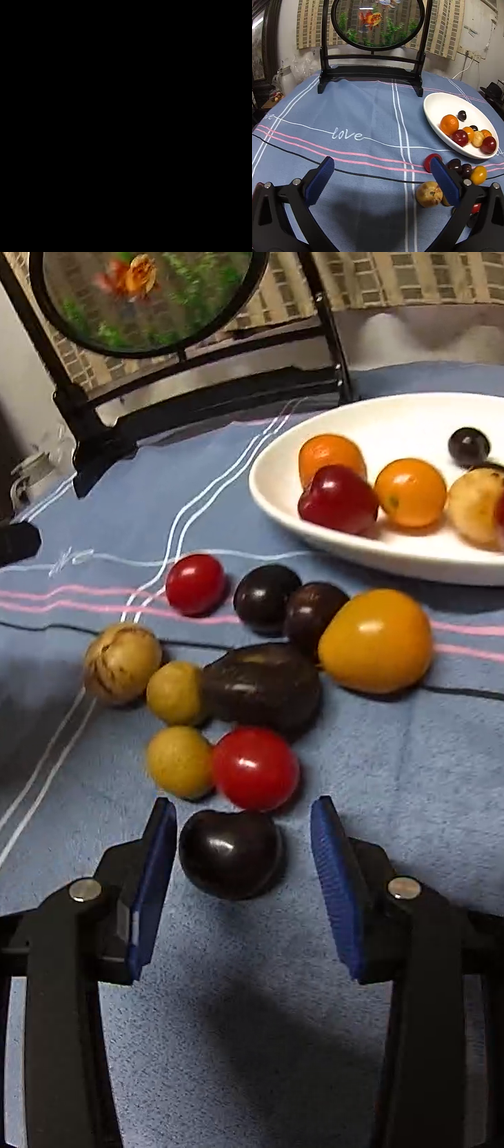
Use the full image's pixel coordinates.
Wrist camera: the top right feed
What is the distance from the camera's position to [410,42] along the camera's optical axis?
0.727 meters

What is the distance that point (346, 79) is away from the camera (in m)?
0.414

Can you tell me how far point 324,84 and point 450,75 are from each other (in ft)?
3.669

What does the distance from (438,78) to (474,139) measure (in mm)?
405

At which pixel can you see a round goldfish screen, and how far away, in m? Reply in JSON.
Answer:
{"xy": [378, 23], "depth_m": 0.269}

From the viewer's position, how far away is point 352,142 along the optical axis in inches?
8.26

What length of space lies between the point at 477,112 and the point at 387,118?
1.034ft

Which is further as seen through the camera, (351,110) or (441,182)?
(351,110)

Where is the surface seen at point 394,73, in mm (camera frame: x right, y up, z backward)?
(58, 186, -391)

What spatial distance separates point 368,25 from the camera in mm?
273

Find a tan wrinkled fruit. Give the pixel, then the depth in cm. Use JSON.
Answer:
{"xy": [428, 194], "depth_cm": 13.1}

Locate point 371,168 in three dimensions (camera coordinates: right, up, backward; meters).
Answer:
(-0.009, -0.066, -0.178)

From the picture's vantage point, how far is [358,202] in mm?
139

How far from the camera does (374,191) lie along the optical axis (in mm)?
154

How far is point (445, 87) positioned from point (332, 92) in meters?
0.445

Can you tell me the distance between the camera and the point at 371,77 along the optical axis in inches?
15.74

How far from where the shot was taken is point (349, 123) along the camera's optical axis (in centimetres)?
24.8

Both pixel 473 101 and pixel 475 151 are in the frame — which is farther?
pixel 473 101

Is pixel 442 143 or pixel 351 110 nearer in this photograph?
pixel 442 143
